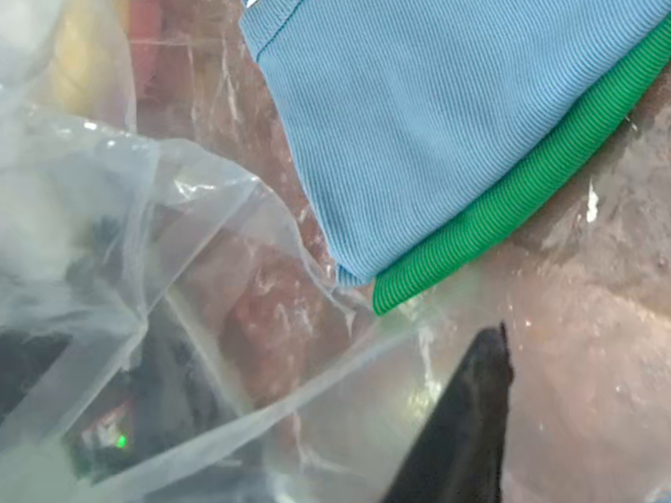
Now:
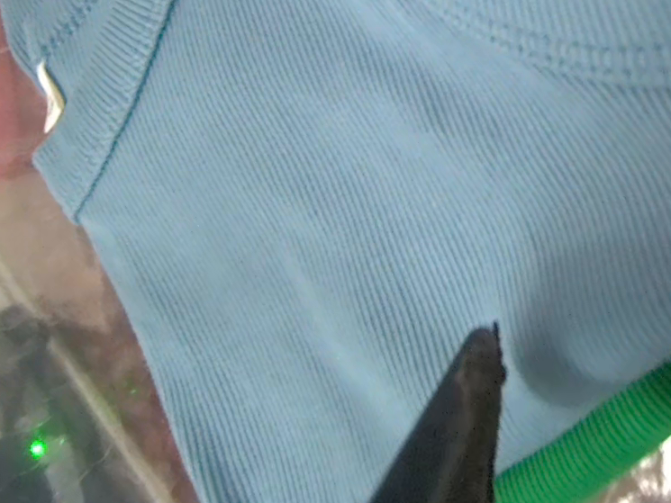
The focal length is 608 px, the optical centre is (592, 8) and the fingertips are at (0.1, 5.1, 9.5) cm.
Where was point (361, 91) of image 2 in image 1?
out of view
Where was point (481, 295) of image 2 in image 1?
[501, 75]
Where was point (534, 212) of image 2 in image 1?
[534, 22]
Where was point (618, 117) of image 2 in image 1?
out of view
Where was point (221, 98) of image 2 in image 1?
out of view
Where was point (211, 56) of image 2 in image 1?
out of view
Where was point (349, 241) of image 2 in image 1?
[429, 58]
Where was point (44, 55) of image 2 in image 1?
out of view
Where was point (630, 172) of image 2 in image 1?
out of view
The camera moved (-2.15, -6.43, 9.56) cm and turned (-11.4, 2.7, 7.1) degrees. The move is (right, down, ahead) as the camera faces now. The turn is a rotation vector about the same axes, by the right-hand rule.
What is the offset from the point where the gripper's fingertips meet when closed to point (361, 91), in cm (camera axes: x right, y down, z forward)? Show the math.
Same point in image 1: out of view, so can't triangulate
Depth by eye ≈ 11.7 cm
Right of the camera = (x − centre x) × depth / focal length = (361 − 592) × 11.7 / 608 = -4.4 cm
Down from the camera = (y − centre y) × depth / focal length = (91 − 8) × 11.7 / 608 = 1.6 cm
Offset = (right, down, depth) − fingertips = (-4.4, 1.6, 11.7) − (0.1, 5.1, 9.5) = (-4.5, -3.5, 2.2) cm
Between the fingers? no
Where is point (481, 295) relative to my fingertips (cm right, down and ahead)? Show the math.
Same point in image 1: (501, 75)
Lens distortion: small
With the camera's turn undone = (501, 75) rotated by (11.4, -2.7, -7.1) degrees = (473, -33)
Parallax in y = -33 − 295 = -328 px
Pixels from centre = -33 − 8 = -41 px
Depth = (focal length × move down − pixels from centre × move ahead) / parallax = (608 × (-6.43) − (-41) × 9.56) / (-328) = (-3909.44 − (-391.96)) / (-328) = -3517.48 / (-328) = 10.7 cm
Right of the camera ≈ -1.9 cm
Down from the camera ≈ 4.7 cm
Offset = (right, down, depth) − fingertips = (-1.9, 4.7, 10.7) − (0.1, 5.1, 9.5) = (-2.0, -0.4, 1.2) cm
Between the fingers? maybe
